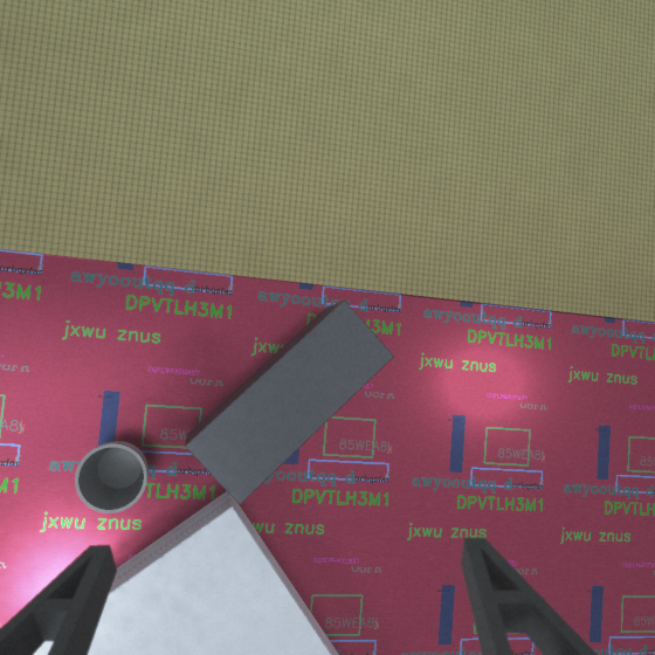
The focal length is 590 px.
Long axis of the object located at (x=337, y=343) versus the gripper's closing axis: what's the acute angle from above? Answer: Around 41°.
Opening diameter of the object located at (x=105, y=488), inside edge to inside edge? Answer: Around 0.05 m.
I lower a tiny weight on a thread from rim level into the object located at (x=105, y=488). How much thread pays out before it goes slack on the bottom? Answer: Around 0.05 m.
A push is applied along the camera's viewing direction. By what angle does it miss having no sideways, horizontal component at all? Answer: Around 13°.
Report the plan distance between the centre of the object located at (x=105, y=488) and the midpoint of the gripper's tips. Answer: Around 0.09 m.
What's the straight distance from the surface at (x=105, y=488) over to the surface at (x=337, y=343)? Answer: Around 0.22 m.
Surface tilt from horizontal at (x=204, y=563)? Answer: Around 0°.
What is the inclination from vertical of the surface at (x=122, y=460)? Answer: Around 90°.
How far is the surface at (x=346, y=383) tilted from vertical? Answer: Around 90°.
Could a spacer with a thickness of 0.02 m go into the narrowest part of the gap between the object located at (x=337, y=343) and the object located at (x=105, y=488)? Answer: Yes.
